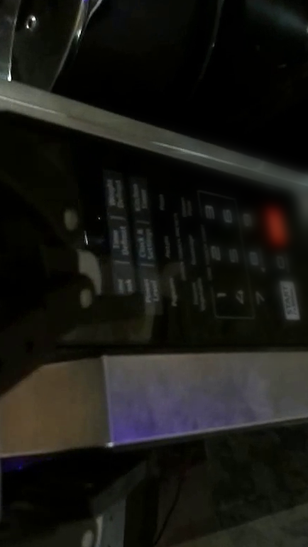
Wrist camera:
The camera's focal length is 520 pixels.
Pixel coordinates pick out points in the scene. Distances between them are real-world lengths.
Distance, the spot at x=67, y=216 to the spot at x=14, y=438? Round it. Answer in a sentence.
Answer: The 3D distance between the spot at x=67, y=216 and the spot at x=14, y=438 comes to 3 inches.
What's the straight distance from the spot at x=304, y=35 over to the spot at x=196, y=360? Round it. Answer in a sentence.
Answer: In the real scene, the spot at x=304, y=35 and the spot at x=196, y=360 are separated by 10 inches, point to point.
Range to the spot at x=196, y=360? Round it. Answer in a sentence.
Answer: Seen from the camera, the spot at x=196, y=360 lies at a depth of 6 inches.
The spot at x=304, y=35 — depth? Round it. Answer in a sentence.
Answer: The range from the camera to the spot at x=304, y=35 is 13 inches.
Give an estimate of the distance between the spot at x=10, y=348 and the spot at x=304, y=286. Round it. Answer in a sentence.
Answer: Between the spot at x=10, y=348 and the spot at x=304, y=286, the distance is 8 inches.
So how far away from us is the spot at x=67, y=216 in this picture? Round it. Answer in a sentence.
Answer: The spot at x=67, y=216 sits 5 inches from the camera.
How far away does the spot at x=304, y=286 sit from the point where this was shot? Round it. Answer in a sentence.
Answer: By my estimate, the spot at x=304, y=286 is 11 inches from the camera.
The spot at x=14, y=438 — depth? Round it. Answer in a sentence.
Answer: The spot at x=14, y=438 has a depth from the camera of 6 inches.
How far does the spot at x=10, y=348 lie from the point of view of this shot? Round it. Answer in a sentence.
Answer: The distance from the camera to the spot at x=10, y=348 is 4 inches.
